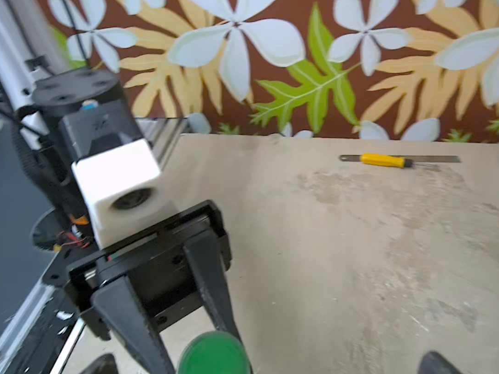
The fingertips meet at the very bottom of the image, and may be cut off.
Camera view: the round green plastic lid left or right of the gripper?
Left, that's it.
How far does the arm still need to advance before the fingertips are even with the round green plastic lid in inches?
It's 1.2 inches.
